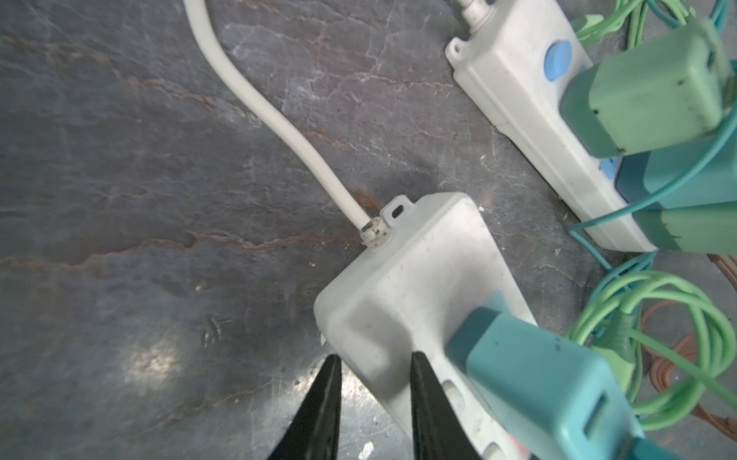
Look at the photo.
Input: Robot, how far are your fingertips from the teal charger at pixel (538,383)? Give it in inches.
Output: 2.1
